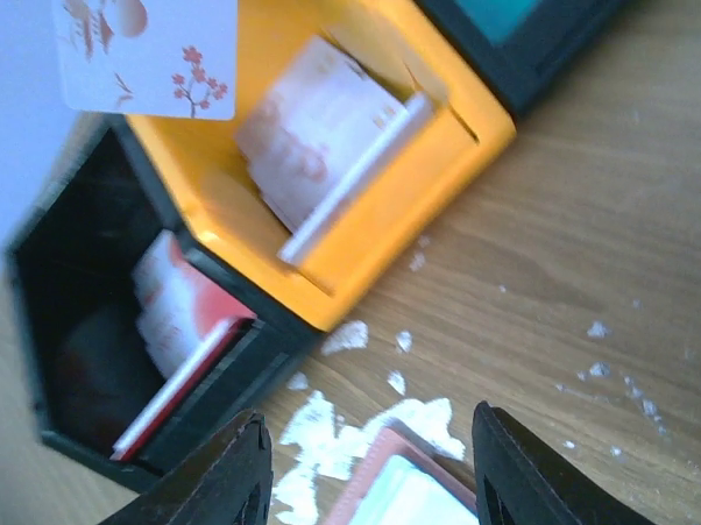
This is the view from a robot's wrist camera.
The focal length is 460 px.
Query: left shift needed to align gripper with the pale pinkish-white VIP card? Return a boolean.
Result: true
Query: how about the pale pinkish-white VIP card, up or down from the gripper's centerline in the gripper cam?
Result: up
Query: Estimate depth: the pale pinkish-white VIP card.
Result: 5.8 inches
